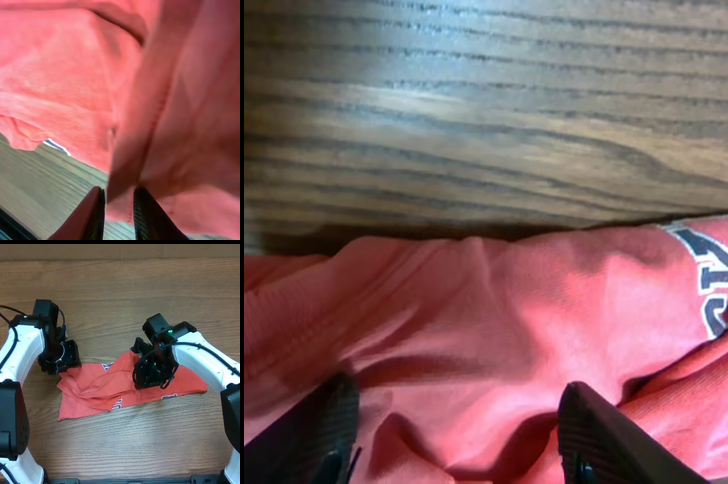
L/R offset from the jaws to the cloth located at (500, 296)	Right by 1.1 cm.
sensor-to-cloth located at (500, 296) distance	11.2 cm.
